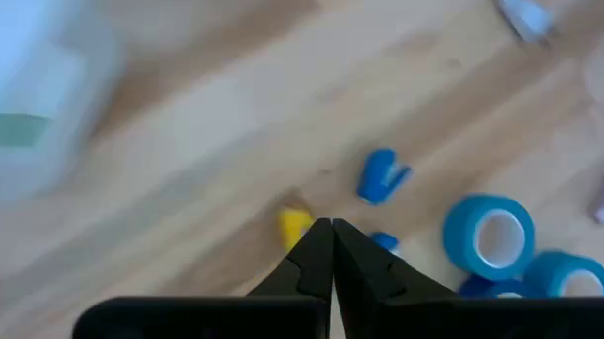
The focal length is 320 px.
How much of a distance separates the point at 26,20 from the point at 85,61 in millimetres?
39

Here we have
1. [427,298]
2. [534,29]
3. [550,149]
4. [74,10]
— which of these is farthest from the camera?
[550,149]

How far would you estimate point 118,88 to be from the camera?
20.4cm

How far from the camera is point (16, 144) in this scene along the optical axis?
0.19m

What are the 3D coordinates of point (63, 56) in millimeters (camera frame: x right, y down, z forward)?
(-144, -68, 193)

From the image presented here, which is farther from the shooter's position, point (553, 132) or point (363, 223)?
point (553, 132)

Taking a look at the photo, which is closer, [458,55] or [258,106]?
[258,106]

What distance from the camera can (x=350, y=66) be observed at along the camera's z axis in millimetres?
234

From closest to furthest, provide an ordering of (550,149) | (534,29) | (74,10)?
(74,10) < (534,29) < (550,149)

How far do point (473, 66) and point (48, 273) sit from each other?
334 millimetres

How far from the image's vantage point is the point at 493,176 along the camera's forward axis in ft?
0.84

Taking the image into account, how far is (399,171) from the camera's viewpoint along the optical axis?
0.744ft

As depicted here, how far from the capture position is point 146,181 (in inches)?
8.19

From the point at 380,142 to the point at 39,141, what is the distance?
0.727 feet

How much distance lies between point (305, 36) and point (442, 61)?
109 millimetres

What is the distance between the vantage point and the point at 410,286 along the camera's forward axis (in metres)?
0.06

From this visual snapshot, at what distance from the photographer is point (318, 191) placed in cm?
23.0

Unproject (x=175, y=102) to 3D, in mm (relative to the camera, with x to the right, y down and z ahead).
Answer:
(-84, -44, 211)

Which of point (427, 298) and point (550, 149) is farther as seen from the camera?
point (550, 149)

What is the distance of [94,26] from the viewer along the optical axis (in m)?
0.20

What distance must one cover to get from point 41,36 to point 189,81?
0.09m

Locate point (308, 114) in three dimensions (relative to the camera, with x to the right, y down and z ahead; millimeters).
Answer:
(4, -39, 228)

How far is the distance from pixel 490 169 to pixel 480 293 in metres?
0.10
